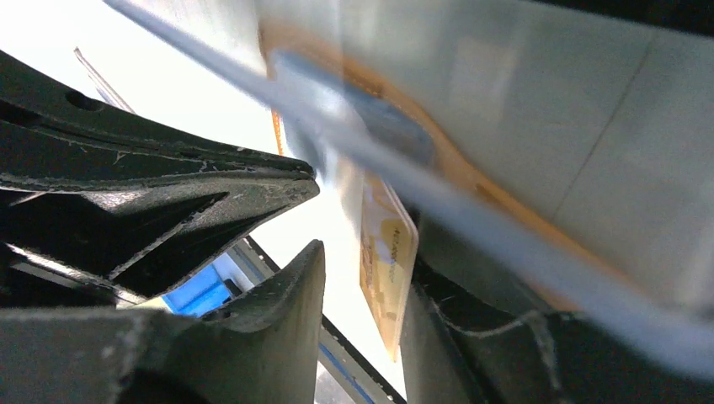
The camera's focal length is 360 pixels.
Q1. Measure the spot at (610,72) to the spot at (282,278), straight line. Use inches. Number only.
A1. 3.5

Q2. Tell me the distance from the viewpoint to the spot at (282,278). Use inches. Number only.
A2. 4.0

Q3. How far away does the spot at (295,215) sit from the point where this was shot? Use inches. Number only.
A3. 8.9

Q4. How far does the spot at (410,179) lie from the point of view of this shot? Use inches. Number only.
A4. 4.7

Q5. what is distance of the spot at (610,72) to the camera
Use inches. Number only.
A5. 2.5

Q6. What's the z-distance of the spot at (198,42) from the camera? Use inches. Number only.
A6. 7.6

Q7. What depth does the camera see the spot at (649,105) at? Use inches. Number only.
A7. 2.5

